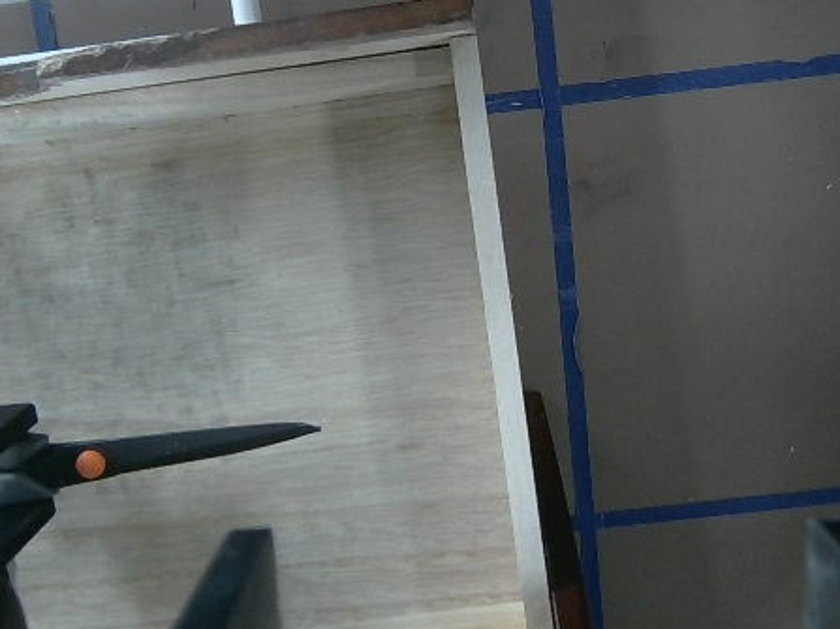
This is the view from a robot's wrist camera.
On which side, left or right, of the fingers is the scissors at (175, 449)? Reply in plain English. To grasp the scissors at (175, 449), the jaws have to slide left.
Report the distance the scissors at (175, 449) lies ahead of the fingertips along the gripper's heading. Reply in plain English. The approach depth from the fingertips to the scissors at (175, 449) is about 14 cm.
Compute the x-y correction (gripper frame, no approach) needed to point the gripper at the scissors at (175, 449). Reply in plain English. The alignment correction needed for the scissors at (175, 449) in the tool frame is 12 cm left and 3 cm down.
